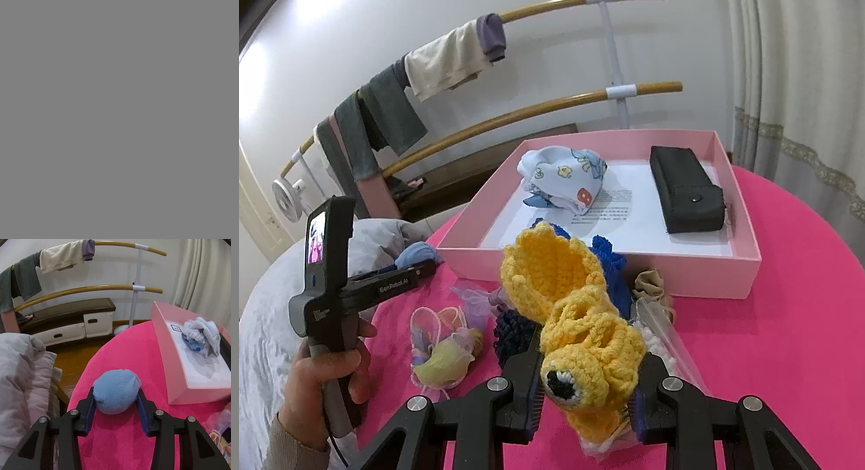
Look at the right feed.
What's the distance to the pink box at (739,273) from the camera position?

About 17.6 cm.

How wide is the patterned baby cloth at (564,178) from the gripper's point of view?

About 9.6 cm.

